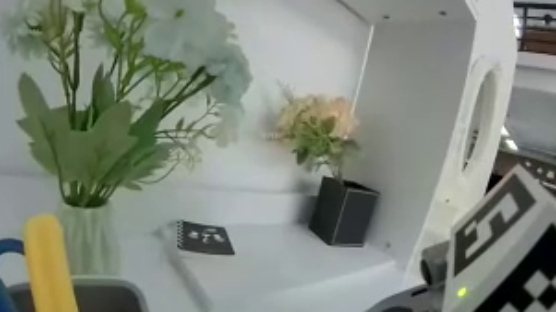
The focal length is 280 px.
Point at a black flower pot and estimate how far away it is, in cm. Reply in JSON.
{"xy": [344, 207], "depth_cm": 51.7}
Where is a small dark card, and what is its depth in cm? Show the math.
Position in the image: (196, 237)
Endpoints: (178, 235), (229, 241)
Span in pixels = √((229 - 178)² + (241 - 235)²) = 51 px
Physical span ≈ 7.6 cm
Distance from the camera = focal length × physical span / span in pixels = 280 × 7.6 / 51 = 41.7 cm
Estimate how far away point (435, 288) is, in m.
0.15
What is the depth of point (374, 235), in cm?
58.2
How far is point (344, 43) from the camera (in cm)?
56.6
